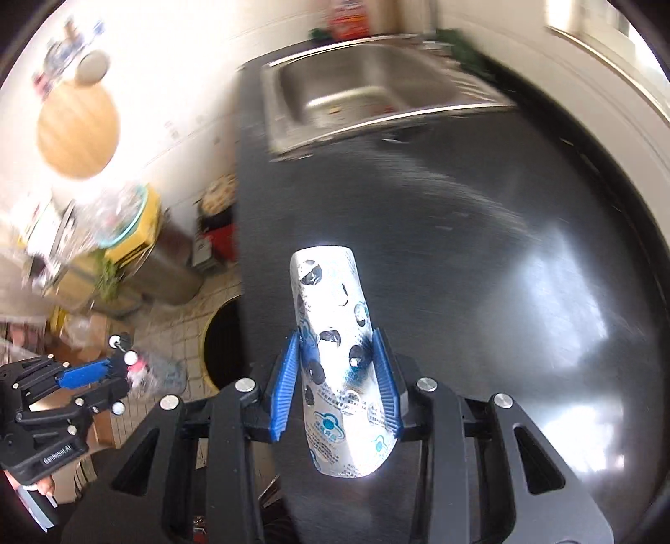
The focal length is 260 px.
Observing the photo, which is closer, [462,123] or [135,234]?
[462,123]

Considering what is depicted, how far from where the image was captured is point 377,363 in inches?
4.24

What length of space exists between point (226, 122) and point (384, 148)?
2.955 ft

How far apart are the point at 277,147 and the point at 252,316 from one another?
0.236 m

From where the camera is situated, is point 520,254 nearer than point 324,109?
Yes

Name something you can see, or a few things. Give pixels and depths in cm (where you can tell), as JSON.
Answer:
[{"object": "countertop", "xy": [481, 293], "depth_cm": 19.6}, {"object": "used blister pack", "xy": [337, 356], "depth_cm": 10.8}, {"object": "stainless sink", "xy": [359, 92], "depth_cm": 64.8}, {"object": "round wooden board", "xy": [77, 129]}]

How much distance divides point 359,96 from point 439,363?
2.542 ft

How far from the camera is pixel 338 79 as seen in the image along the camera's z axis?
0.608 metres

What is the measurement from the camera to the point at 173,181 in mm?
1015

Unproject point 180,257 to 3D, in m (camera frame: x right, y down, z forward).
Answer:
(-0.767, -0.075, 1.104)

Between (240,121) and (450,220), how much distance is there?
42.5 centimetres

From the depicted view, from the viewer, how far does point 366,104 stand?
2.095ft

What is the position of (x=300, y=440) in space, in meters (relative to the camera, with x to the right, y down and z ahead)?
(-0.029, 0.139, 0.179)

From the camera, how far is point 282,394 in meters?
0.081

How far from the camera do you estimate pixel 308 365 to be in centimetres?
11.0

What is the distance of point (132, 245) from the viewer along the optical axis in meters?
0.838

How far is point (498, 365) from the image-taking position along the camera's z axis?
167 millimetres
